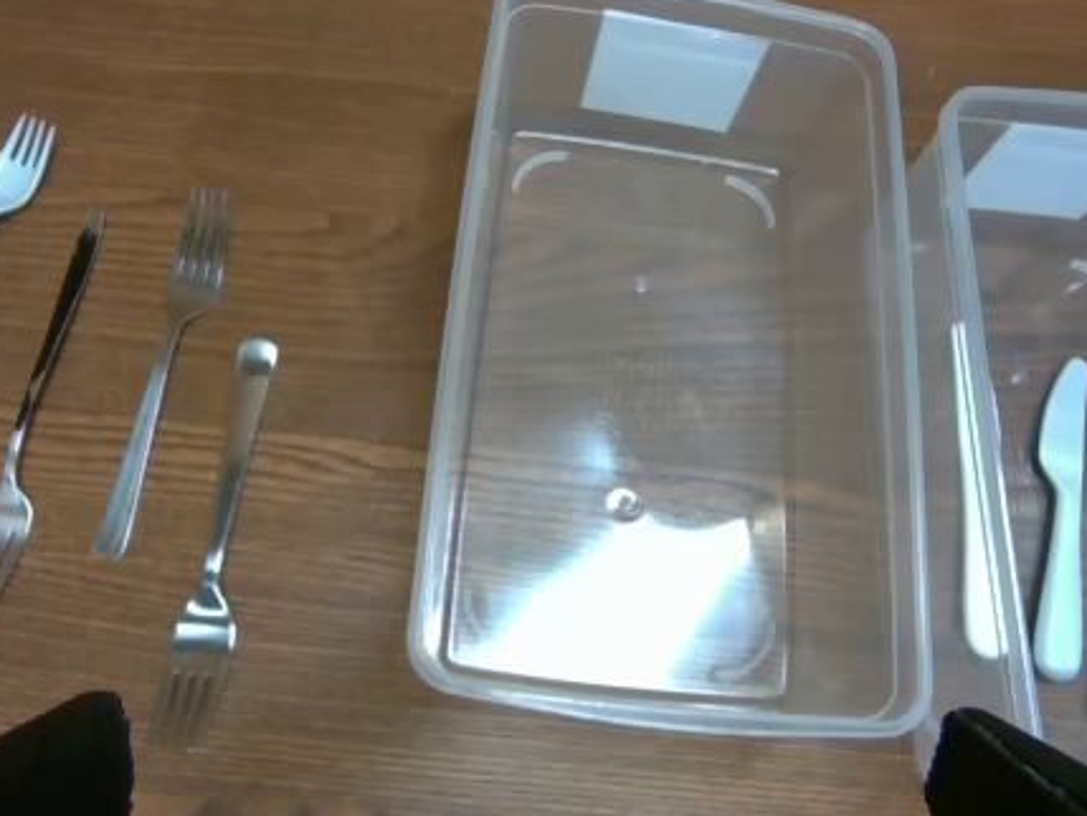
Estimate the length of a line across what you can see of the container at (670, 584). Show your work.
Physical size ≈ 19.0 cm
Opposite edges: (444, 353), (910, 366)
Apparent size = √((910 - 444)² + (366 - 353)²) = 466 px
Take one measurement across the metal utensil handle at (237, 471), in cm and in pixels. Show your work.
Physical size ≈ 11.2 cm
Opposite edges: (222, 568), (260, 338)
Apparent size = √((260 - 222)² + (568 - 338)²) = 233 px
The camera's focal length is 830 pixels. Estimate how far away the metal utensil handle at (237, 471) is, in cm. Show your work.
Distance from the camera = focal length · physical size / apparent size = 830 · 11.2 / 233 = 39.9 cm
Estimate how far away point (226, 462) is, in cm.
38.1
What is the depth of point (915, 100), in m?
0.498
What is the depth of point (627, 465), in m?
0.404
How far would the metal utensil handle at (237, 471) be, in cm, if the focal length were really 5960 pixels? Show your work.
Distance from the camera = focal length · physical size / apparent size = 5960 · 11.2 / 233 = 286.5 cm
